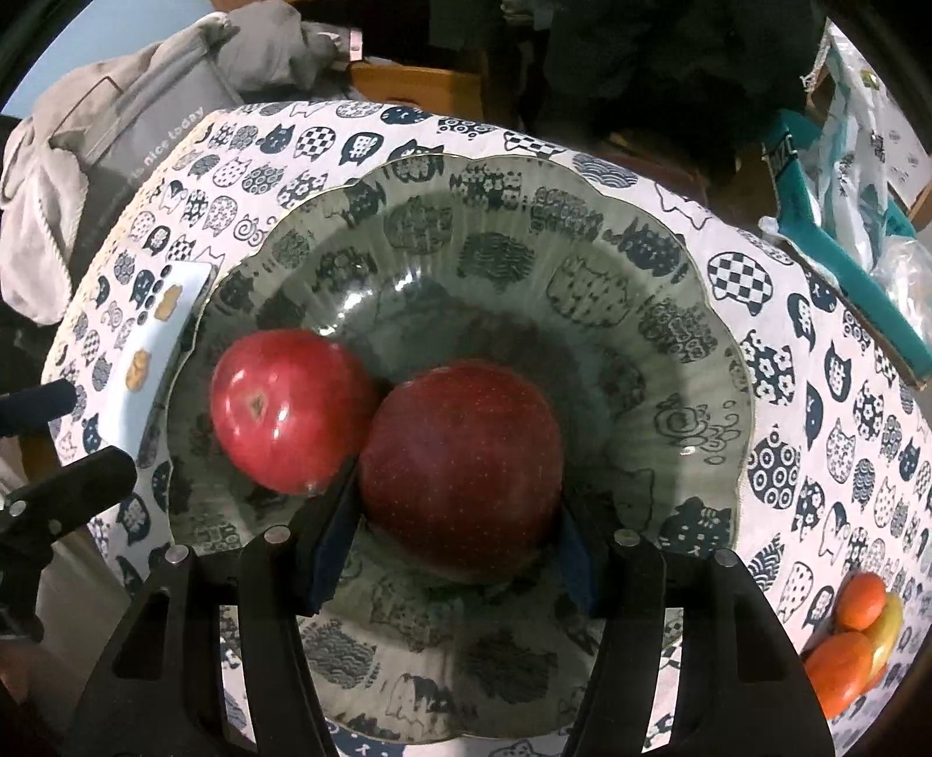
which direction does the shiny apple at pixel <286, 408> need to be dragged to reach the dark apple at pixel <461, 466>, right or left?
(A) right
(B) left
A

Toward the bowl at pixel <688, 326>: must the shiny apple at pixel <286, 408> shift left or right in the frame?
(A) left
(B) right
B

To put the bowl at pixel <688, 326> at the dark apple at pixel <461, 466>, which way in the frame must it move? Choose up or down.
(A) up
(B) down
B

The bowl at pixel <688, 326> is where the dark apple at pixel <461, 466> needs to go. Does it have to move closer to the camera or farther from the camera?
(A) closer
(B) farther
B

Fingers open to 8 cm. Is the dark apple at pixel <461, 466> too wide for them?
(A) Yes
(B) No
B

